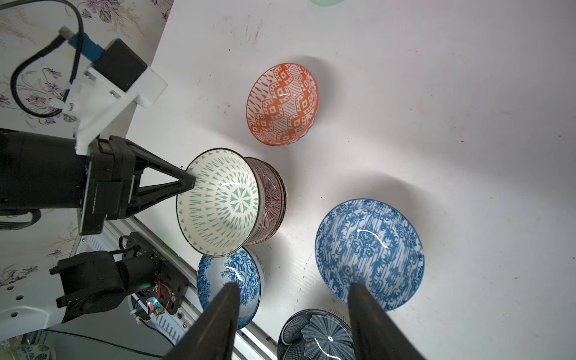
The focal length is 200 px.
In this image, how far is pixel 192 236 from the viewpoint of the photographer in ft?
0.804

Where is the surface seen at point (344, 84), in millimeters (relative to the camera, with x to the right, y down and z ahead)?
(88, -139, 319)

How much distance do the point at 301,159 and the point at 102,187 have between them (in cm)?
24.5

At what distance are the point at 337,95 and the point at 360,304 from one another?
0.300 m

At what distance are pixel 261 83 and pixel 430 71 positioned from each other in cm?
24.1

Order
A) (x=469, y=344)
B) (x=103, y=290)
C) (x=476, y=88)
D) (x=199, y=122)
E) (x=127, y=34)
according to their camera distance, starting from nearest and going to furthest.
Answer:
(x=469, y=344), (x=476, y=88), (x=103, y=290), (x=199, y=122), (x=127, y=34)

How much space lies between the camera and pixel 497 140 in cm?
24.1

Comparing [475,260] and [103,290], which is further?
[103,290]

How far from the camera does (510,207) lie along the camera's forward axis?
0.756 ft

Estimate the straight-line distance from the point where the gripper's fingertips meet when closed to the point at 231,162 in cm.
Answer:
18.8

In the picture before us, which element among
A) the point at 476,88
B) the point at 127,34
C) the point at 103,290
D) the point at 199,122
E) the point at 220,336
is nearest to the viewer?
the point at 220,336

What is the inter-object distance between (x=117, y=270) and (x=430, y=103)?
1.817ft

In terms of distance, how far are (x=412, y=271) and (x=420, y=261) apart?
0.018 metres

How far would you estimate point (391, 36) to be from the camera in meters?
0.301

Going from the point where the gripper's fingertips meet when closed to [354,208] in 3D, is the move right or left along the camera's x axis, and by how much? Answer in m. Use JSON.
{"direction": "right", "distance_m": 0.084}

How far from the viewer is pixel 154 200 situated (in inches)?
8.74

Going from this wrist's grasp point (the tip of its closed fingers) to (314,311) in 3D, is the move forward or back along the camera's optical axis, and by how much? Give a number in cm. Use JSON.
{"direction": "forward", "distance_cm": 15.3}

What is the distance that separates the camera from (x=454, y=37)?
10.62 inches

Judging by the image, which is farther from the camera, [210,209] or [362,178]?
[362,178]

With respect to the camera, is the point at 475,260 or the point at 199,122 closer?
the point at 475,260

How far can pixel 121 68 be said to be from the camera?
6.56 inches

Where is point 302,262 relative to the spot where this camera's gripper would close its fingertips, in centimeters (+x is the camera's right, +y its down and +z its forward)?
(2.0, 7.1, 21.9)

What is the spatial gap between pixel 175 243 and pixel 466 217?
49.2cm

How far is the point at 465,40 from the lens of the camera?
0.870 ft

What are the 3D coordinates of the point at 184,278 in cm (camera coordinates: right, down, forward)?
(-20.6, 18.2, 39.7)

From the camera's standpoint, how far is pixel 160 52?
504 millimetres

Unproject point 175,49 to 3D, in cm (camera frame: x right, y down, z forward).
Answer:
(-27.4, -28.9, 48.4)
